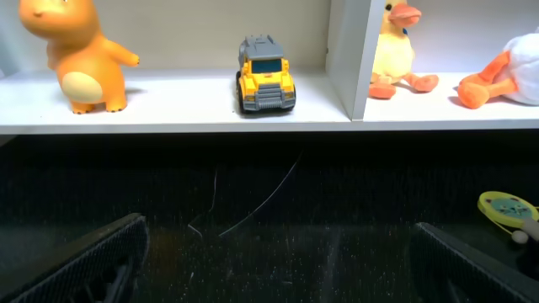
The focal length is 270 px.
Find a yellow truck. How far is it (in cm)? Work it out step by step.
Location: (265, 75)
Edges: (262, 36), (267, 109)
Span in pixels = √((267 - 262)² + (109 - 36)²) = 73 px
Real span ≈ 8.4 cm
Distance = focal length · real span / span in pixels = 270 · 8.4 / 73 = 31.1 cm
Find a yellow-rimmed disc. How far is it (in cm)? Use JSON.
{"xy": [505, 209], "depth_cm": 27.9}
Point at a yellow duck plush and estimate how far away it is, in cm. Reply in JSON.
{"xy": [396, 46], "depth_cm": 32.9}
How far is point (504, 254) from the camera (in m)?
0.255
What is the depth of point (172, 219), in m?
0.306
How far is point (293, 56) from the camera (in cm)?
44.3
